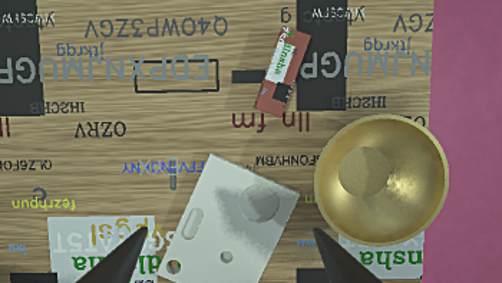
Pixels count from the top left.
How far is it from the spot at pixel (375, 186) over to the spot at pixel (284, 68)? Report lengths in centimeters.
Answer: 14
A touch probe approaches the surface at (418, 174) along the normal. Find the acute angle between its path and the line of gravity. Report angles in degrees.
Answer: 42
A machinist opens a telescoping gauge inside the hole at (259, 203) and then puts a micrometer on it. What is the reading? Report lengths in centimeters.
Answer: 4
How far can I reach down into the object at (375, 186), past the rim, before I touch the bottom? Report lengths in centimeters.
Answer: 3
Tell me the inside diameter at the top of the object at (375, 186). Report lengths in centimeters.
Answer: 11
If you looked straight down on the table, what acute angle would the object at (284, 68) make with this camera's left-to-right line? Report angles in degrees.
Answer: 70
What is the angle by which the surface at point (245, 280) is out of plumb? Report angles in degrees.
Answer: 90
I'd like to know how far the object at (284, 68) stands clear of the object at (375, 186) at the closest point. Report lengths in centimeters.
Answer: 4
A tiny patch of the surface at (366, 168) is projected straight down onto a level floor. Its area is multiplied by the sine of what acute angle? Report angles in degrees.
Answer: 90
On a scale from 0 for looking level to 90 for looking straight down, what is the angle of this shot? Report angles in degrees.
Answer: 80
